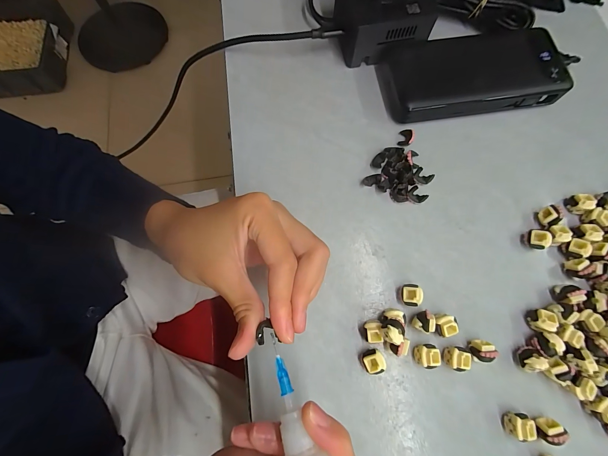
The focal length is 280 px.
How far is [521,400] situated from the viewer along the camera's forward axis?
200 mm

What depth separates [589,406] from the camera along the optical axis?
0.19 meters

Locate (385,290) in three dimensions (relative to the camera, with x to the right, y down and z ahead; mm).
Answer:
(65, 49, 223)

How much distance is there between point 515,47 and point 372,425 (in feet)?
1.12

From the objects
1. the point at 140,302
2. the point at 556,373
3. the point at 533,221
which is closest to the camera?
the point at 556,373

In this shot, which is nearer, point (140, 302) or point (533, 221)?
point (533, 221)

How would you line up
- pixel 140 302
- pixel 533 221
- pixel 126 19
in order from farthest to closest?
pixel 126 19, pixel 140 302, pixel 533 221

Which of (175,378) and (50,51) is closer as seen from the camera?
(175,378)

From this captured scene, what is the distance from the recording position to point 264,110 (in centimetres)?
27.0

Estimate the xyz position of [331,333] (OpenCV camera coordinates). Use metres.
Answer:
(0.021, 0.080, 0.214)

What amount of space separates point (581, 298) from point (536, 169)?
0.378 ft

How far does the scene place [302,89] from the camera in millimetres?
276

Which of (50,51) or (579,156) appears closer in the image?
(579,156)

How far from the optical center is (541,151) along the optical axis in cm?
26.1

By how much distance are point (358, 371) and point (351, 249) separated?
91 mm

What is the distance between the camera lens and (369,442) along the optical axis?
193mm

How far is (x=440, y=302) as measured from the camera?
0.722 ft

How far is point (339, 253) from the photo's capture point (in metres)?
0.23

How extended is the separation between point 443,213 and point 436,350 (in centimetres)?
11.1

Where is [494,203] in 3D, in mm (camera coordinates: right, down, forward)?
(167, -21, 245)

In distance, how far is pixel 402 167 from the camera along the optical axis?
0.24 m

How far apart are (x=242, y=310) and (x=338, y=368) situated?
0.304ft

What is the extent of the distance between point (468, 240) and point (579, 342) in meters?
0.10
